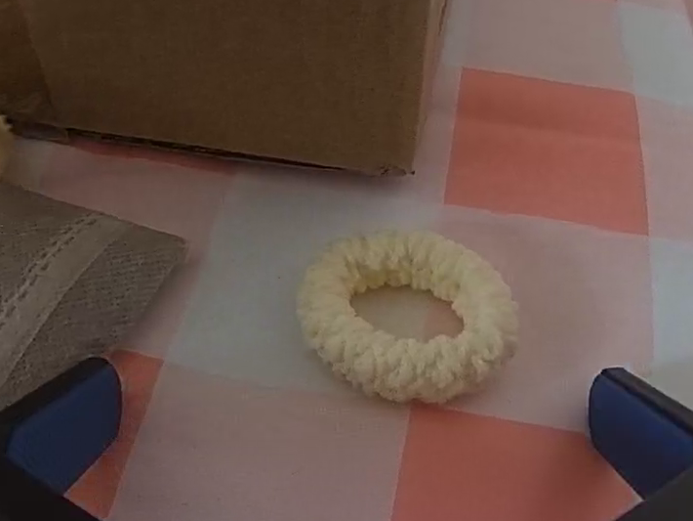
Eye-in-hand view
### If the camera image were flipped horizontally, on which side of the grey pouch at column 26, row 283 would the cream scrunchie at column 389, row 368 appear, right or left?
left

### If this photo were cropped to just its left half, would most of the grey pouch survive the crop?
yes

